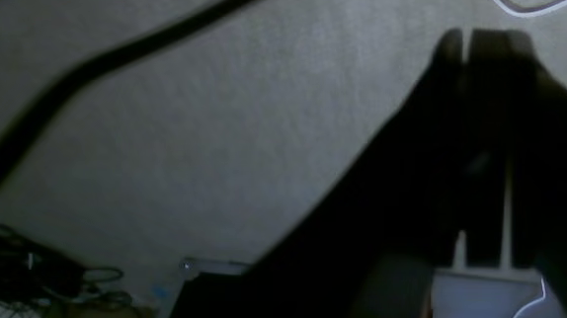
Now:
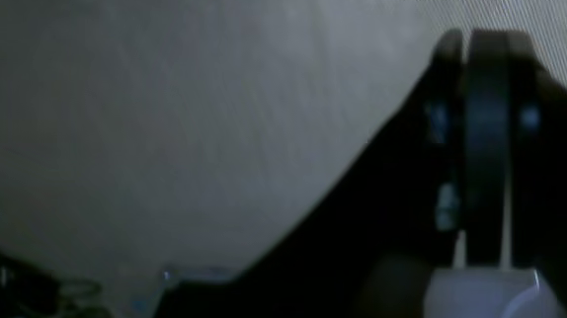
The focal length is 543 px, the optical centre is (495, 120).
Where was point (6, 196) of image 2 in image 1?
[36, 189]
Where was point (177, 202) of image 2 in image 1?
[200, 202]
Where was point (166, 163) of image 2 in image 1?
[192, 166]
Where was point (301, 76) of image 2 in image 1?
[327, 93]
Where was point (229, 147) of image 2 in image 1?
[253, 154]
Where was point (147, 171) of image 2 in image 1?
[173, 172]
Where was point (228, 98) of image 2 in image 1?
[255, 110]
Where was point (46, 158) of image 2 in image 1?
[77, 157]
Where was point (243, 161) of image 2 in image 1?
[266, 167]
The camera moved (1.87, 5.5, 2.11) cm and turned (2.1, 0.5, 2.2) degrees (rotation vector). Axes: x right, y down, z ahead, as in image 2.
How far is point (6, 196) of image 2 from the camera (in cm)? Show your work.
Match in image 1: (36, 189)
Lens distortion: too large to triangulate
Depth by eye ≈ 83.3 cm
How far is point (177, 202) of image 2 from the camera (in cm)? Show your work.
Match in image 1: (200, 202)
Lens distortion: small
With the camera's turn undone = (200, 202) rotated by (-2.1, -0.5, -2.2) degrees = (196, 234)
Shift in y = 234 − 202 = 32 px
Pixels from centre = 234 − 120 = 114 px
Depth = (focal length × move down − pixels from centre × move ahead) ÷ shift = (543 × 5.5 − 114 × 2.11) ÷ 32 = (2986.5 − 240.54) ÷ 32 = 2745.96 ÷ 32 = 85.8 cm
